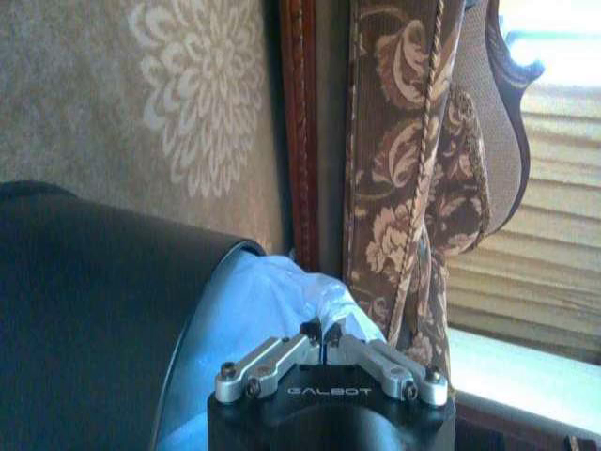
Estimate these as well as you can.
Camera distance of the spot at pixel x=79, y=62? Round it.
37 cm

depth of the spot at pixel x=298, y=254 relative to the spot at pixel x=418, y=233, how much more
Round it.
20 cm

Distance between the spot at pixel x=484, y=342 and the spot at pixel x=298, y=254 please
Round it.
237 cm

